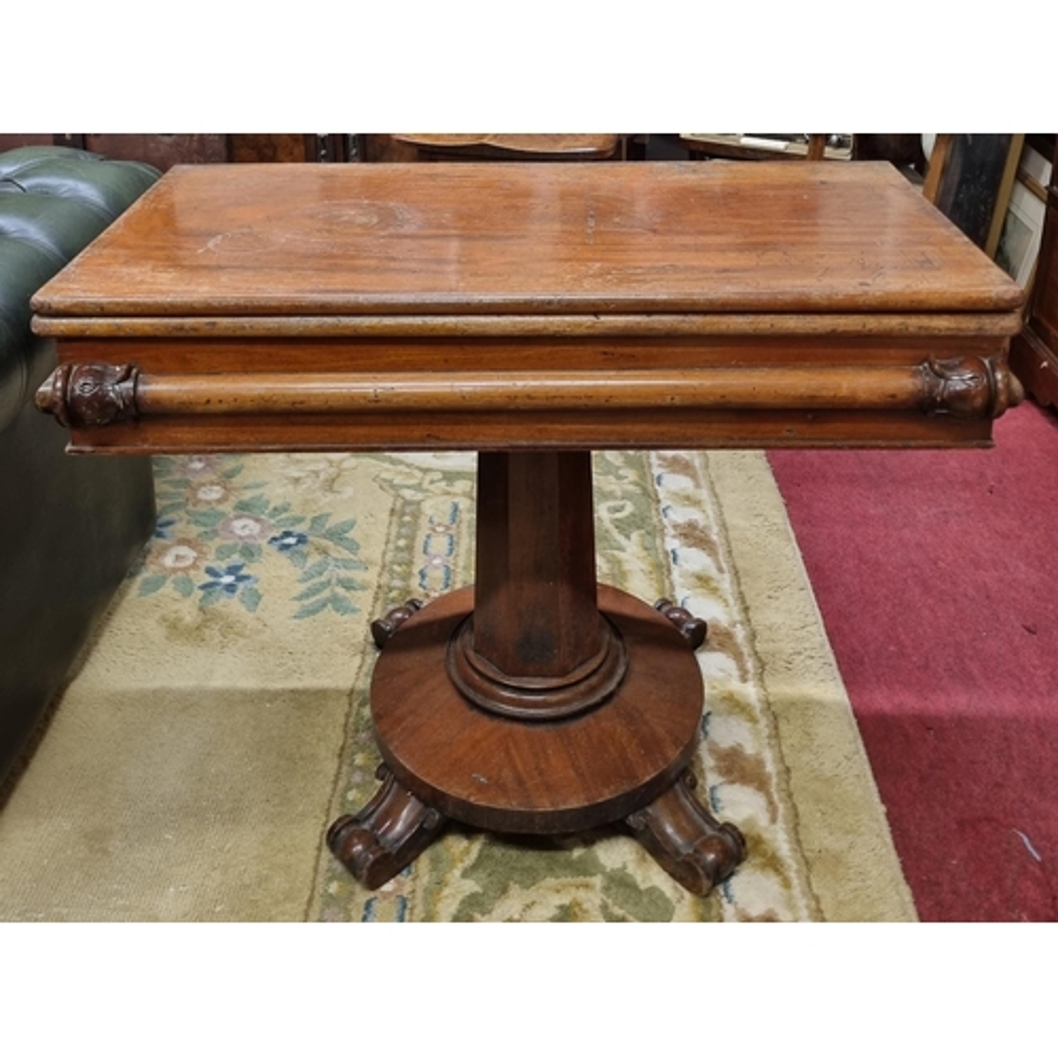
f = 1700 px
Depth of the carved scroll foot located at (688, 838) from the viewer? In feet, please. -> approx. 6.8 feet
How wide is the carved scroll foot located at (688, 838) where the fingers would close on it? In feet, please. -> approx. 0.3 feet
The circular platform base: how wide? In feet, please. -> approx. 1.3 feet
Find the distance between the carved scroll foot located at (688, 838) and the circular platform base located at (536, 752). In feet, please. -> approx. 0.7 feet
